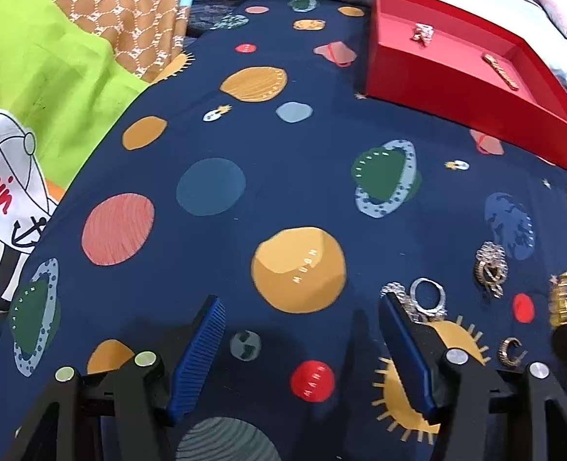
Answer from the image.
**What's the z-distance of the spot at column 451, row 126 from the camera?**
8.2 inches

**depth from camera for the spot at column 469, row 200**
6.9 inches

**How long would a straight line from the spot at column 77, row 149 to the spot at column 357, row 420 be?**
11.6 inches

